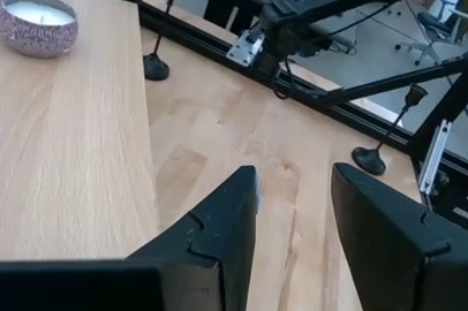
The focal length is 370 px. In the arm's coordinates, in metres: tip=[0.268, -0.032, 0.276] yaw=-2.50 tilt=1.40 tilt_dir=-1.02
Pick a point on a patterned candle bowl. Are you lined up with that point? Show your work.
Patterned candle bowl: at (37, 20)
Going straight down, the gripper lands: below the image
Gap right in the image ~ -0.171 m
Gap up in the image ~ 0.231 m
Image right, in the arm's axes = (cos(yaw), sin(yaw)) = (cos(-2.50), sin(-2.50)) = (-0.801, -0.598)
Image up, in the arm's axes = (-sin(yaw), cos(yaw)) = (0.598, -0.801)
Move = gap right * image right + gap up * image up = -0.171 * (-0.801, -0.598) + 0.231 * (0.598, -0.801) = (0.275, -0.083) m
Target = tip + move = (0.268, -0.032) + (0.275, -0.083) = (0.543, -0.115) m
Length of the move = sqrt(0.275**2 + (-0.083)**2) = 0.287 m
Lined up (within 0.02 m)? 0.287 >= 0.02, so no
